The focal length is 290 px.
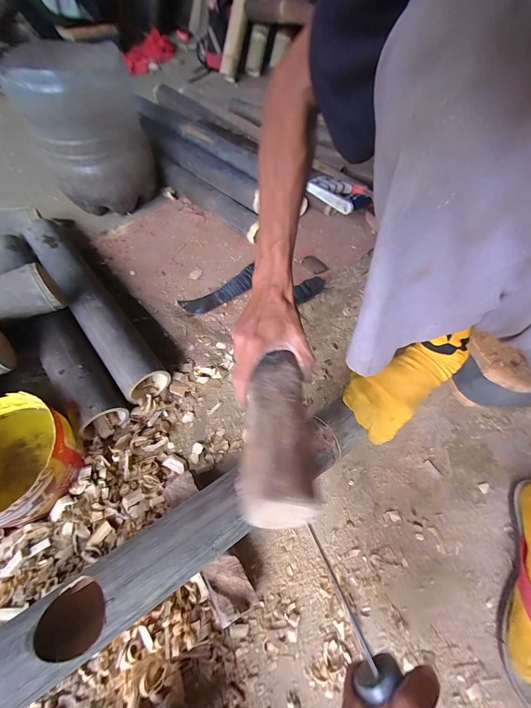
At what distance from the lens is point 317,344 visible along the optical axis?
1.788 ft

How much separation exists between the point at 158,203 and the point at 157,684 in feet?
2.904

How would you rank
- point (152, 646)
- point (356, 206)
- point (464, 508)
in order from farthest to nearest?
1. point (356, 206)
2. point (464, 508)
3. point (152, 646)

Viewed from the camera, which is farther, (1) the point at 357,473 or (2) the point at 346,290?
(2) the point at 346,290

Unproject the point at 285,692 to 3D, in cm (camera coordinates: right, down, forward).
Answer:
(2.0, 36.0, 32.2)

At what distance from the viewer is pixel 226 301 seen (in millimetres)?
572

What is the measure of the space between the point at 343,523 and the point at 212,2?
5.138ft

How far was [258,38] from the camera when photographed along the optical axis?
100.3 centimetres

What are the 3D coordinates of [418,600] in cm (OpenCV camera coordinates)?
(18.5, 29.9, 37.0)

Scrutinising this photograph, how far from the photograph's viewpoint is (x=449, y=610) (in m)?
0.369

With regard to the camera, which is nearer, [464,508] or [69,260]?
[464,508]

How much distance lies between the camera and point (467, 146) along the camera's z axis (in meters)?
0.135

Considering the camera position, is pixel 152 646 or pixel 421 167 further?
pixel 152 646

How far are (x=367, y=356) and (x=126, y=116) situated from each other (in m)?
0.991

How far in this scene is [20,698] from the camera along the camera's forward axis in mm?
240

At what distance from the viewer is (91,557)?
0.360 m

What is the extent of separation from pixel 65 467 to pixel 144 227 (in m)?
0.576

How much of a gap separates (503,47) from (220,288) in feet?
1.666

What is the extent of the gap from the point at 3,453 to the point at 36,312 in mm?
211

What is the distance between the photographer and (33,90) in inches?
21.85

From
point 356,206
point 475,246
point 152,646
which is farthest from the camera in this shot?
point 356,206

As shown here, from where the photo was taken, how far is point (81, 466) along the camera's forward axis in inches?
15.74

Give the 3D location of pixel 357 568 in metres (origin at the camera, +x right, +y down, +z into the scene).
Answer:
(0.115, 0.272, 0.381)
